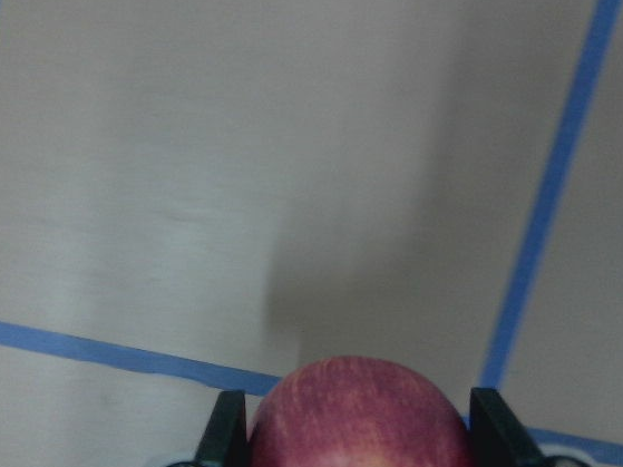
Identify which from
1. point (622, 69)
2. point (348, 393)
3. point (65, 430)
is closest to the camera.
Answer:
point (348, 393)

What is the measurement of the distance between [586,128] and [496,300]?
0.253 feet

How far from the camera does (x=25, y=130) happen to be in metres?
0.21

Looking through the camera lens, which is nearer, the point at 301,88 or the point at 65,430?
the point at 301,88

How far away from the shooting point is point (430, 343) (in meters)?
0.22

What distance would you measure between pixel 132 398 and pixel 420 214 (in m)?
0.14

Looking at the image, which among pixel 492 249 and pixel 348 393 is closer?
pixel 348 393

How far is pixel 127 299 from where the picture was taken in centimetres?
21.5

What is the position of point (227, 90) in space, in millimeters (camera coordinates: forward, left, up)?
(204, 33, 56)

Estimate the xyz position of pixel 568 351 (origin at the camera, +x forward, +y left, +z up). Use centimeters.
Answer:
(21.5, -10.8, -4.9)

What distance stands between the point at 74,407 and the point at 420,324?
151 mm

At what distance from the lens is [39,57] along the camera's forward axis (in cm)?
20.3

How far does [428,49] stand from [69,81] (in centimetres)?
14.2

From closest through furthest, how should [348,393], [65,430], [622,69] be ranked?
[348,393], [622,69], [65,430]

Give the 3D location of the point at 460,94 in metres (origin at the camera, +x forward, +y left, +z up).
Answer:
(0.202, -0.059, 0.055)

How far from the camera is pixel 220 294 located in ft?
0.70

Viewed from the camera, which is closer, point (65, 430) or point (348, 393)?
point (348, 393)

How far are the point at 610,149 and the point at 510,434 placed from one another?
0.442 ft

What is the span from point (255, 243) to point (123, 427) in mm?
98

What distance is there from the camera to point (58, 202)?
211 millimetres

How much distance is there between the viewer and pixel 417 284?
0.698 ft

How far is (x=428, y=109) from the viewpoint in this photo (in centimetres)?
20.3

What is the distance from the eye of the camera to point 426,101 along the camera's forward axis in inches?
7.99
